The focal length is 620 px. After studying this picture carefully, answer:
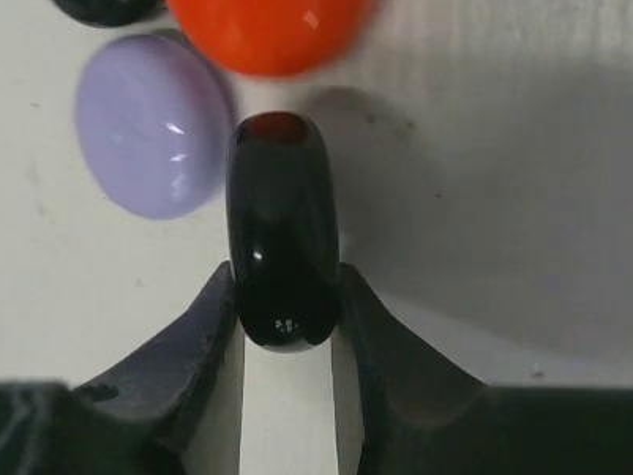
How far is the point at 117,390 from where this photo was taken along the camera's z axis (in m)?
0.076

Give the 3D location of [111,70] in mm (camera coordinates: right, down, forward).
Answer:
(-52, -43, 153)

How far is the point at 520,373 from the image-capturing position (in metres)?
0.136

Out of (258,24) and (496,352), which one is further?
(496,352)

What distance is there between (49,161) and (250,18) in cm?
13.2

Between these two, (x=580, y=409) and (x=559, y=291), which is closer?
(x=580, y=409)

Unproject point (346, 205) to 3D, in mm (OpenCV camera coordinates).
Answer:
(7, -8, 148)

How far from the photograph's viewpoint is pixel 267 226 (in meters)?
0.109

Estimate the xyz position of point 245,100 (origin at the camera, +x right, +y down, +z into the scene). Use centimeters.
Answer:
(-1.8, -3.5, 15.4)

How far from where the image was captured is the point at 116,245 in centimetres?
21.0

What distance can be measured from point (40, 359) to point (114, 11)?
184 millimetres

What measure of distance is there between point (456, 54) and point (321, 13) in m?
0.029

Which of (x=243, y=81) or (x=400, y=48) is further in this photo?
(x=243, y=81)

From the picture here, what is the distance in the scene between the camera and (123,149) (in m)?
0.157

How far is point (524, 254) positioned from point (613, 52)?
42 millimetres

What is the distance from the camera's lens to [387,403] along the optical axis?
0.236 ft

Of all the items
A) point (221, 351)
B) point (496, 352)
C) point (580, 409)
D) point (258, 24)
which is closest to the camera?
point (580, 409)

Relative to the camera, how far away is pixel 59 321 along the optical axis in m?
0.251

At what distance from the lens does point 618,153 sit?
0.360 feet

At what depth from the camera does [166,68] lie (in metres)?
0.145

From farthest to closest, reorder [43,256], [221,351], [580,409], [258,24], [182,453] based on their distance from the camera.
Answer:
[43,256] → [258,24] → [221,351] → [182,453] → [580,409]

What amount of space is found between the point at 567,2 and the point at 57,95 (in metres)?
0.163
